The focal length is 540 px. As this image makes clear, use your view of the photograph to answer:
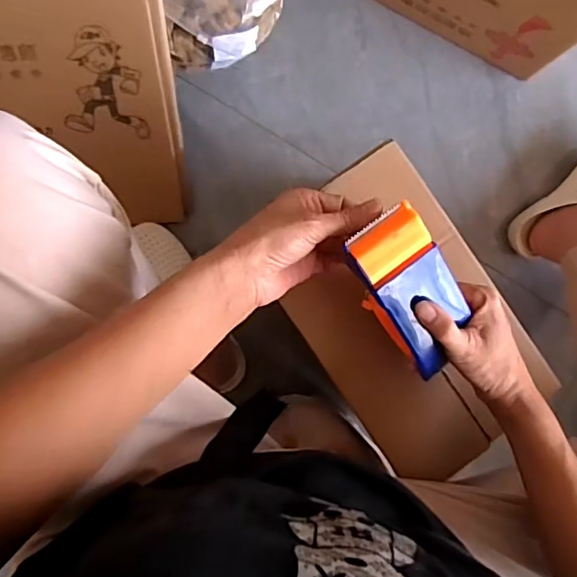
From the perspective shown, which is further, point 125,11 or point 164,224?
point 164,224

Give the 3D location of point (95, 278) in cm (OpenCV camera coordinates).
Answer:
(-13.0, -1.0, 39.6)

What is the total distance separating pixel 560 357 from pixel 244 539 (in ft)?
2.069

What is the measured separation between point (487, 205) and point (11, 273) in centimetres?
61.6

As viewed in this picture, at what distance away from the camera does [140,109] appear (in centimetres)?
65.6

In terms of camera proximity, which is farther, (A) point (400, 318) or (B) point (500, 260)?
(B) point (500, 260)

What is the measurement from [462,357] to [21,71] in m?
0.569

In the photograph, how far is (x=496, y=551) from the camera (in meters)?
0.428

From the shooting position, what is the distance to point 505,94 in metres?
0.756

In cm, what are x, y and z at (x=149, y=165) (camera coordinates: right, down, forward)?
(-17.1, -15.9, 69.8)

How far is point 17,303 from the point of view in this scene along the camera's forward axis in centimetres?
35.4

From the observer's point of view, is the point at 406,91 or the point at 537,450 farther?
the point at 406,91

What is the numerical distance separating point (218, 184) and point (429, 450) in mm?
443

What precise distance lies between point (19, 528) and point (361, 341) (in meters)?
0.287

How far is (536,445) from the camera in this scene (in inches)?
15.48

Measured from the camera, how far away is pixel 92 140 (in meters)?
0.674

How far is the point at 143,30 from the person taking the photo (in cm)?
60.7

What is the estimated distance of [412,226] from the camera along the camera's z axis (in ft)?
1.225

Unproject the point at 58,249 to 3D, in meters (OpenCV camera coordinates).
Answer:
(-0.147, -0.028, 0.375)

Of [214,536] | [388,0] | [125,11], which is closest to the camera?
[214,536]

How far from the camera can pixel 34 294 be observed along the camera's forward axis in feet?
1.178

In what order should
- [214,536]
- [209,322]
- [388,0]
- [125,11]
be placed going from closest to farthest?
[214,536] → [209,322] → [125,11] → [388,0]

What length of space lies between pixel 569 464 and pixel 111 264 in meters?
0.358
